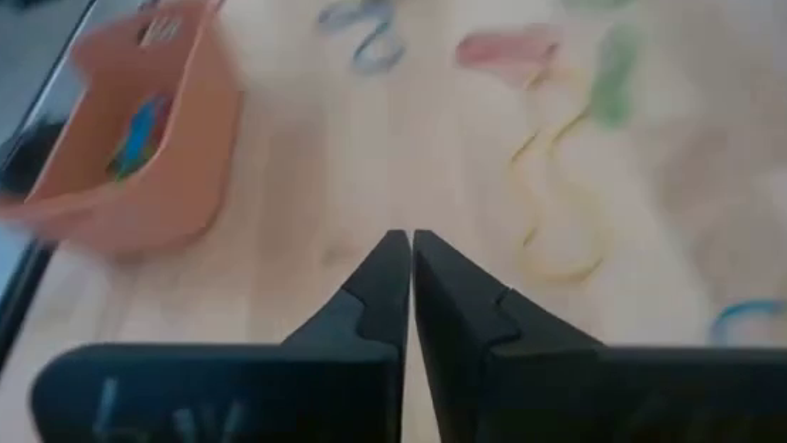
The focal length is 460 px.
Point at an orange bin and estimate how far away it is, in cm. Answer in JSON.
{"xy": [155, 54], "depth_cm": 41.2}
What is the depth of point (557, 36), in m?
0.334
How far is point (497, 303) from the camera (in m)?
0.073
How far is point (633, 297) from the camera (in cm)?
21.5
